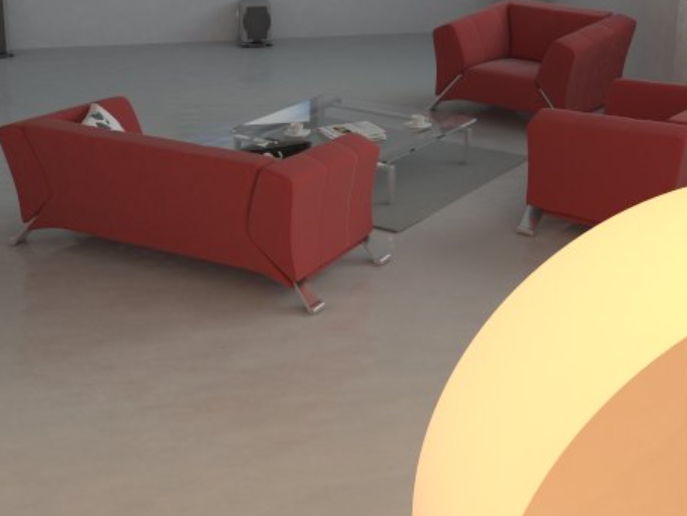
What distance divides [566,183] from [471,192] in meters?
0.92

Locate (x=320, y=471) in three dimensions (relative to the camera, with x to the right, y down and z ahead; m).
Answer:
(-0.09, 0.80, 5.05)

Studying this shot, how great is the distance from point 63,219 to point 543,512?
16.2ft

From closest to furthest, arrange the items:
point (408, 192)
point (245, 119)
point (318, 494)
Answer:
1. point (318, 494)
2. point (408, 192)
3. point (245, 119)

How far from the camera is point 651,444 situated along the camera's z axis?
240 centimetres

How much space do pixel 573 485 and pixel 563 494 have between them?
0.08 feet

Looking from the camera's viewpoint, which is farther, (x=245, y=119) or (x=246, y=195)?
(x=245, y=119)

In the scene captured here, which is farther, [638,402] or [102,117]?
[102,117]

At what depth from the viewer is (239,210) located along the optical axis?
6317 millimetres

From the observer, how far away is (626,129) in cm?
691

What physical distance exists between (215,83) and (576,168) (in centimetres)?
416

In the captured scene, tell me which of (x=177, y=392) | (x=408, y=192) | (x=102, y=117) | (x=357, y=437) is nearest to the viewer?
(x=357, y=437)

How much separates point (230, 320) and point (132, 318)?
464 millimetres

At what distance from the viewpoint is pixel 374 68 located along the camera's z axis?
36.2 feet

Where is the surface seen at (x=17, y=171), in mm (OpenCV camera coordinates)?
(-1709, -452, 6930)

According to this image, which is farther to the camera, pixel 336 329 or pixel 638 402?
pixel 336 329

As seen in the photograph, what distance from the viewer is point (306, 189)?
6.23 meters

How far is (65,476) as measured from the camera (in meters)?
5.01

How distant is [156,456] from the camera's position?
5.15 m

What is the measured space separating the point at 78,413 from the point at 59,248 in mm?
1896

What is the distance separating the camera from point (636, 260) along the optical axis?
2.60m

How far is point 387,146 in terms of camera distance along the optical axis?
26.1ft

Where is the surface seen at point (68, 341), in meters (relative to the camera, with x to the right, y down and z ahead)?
(-1.26, 0.38, 6.09)
